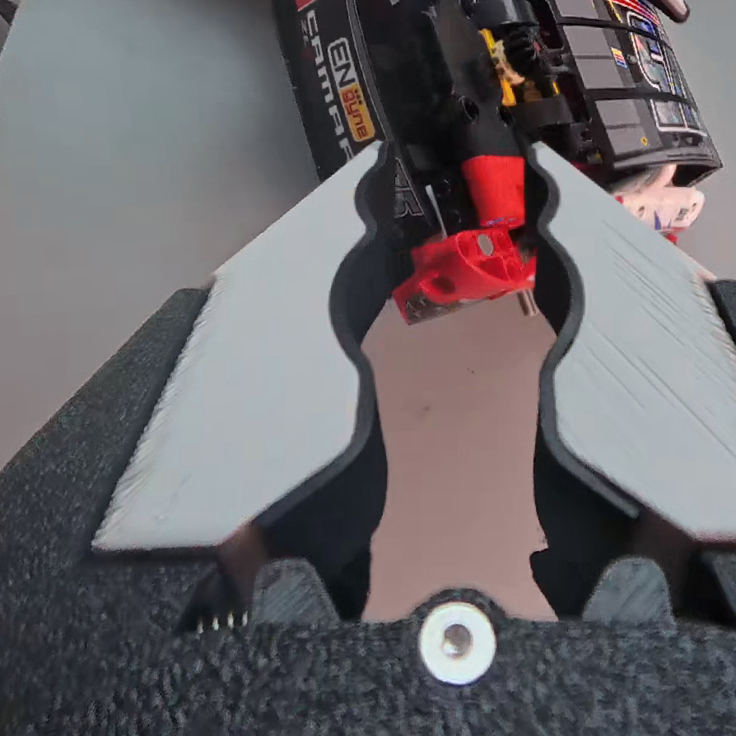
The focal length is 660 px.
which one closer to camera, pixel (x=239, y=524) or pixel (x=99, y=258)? pixel (x=239, y=524)
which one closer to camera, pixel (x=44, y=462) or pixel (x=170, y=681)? pixel (x=170, y=681)
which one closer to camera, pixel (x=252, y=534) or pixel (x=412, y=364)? pixel (x=252, y=534)
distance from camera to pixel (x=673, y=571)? 6.6 centimetres
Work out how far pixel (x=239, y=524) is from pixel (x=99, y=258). 22.5 centimetres
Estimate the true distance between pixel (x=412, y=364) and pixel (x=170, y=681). 22.6 centimetres
